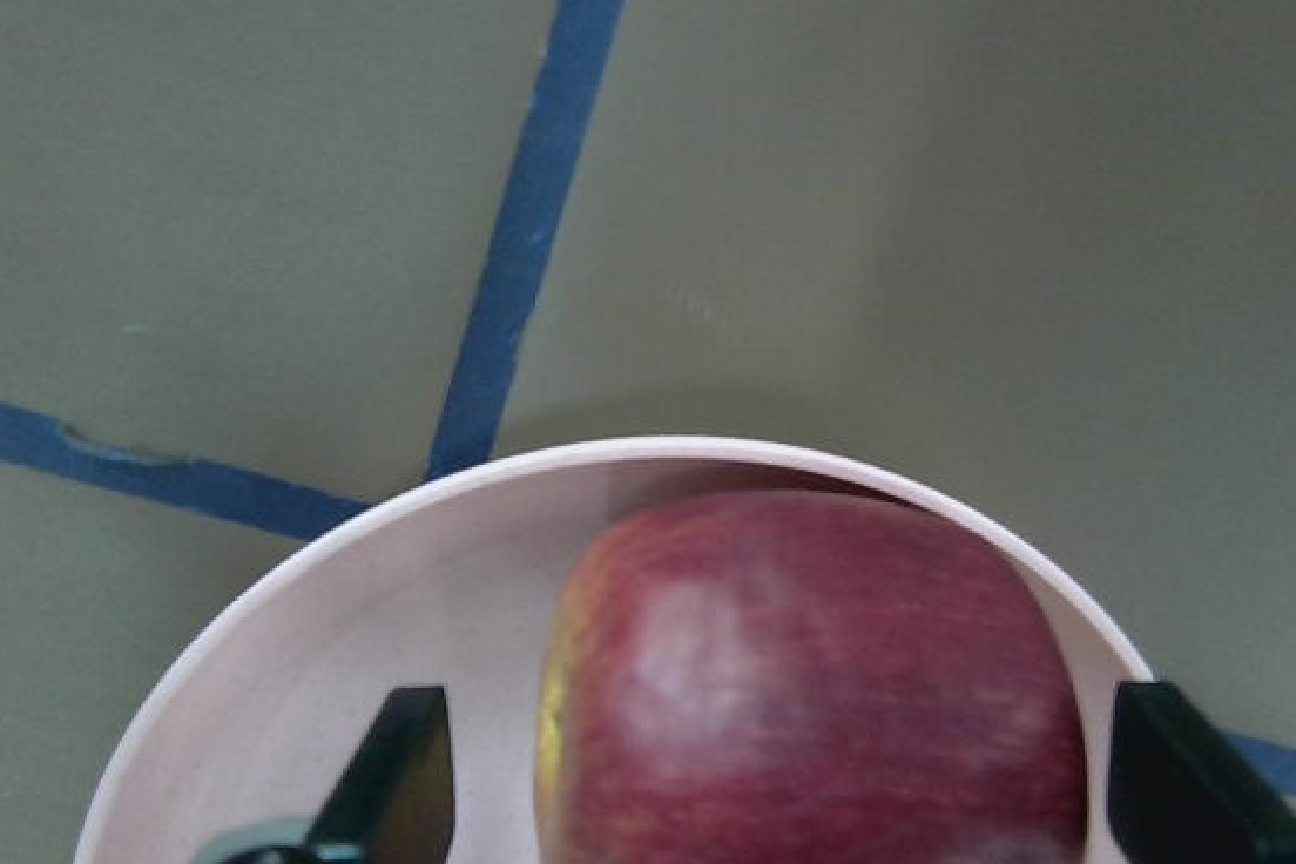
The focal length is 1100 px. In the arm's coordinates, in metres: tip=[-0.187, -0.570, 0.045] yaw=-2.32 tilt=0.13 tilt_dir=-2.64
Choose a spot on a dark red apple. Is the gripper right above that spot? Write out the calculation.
Dark red apple: at (811, 750)
Where the gripper would land: (776, 718)
Error right in the picture ≈ 0.000 m
Error up in the picture ≈ 0.008 m, after correcting for the viewing angle (in raw pixels, the point is below the landing spot)
Picture right, in the arm's axes = (cos(yaw), sin(yaw)) = (cos(-2.32), sin(-2.32)) = (-0.681, -0.732)
Picture up, in the arm's axes = (-sin(yaw), cos(yaw)) = (0.732, -0.681)
Move = error right × picture right + error up × picture up = 0.000 × (-0.681, -0.732) + 0.008 × (0.732, -0.681) = (0.006, -0.005) m
Target = tip + move = (-0.187, -0.570) + (0.006, -0.005) = (-0.181, -0.575) m
Distance to move = √(0.006² + (-0.005)²) = 0.008 m
Lined up (within 0.02 m)? 0.008 < 0.02, so yes
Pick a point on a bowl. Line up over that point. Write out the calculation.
Bowl: at (435, 585)
Where the gripper would land: (776, 718)
Error right in the picture ≈ -0.052 m
Error up in the picture ≈ 0.012 m
Picture right, in the arm's axes = (cos(yaw), sin(yaw)) = (cos(-2.32), sin(-2.32)) = (-0.681, -0.732)
Picture up, in the arm's axes = (-sin(yaw), cos(yaw)) = (0.732, -0.681)
Move = error right × picture right + error up × picture up = -0.052 × (-0.681, -0.732) + 0.012 × (0.732, -0.681) = (0.044, 0.030) m
Target = tip + move = (-0.187, -0.570) + (0.044, 0.030) = (-0.143, -0.540) m
Distance to move = √(0.044² + 0.030²) = 0.053 m
Lined up to begin with (within 0.02 m)? 0.053 ≥ 0.02, so no
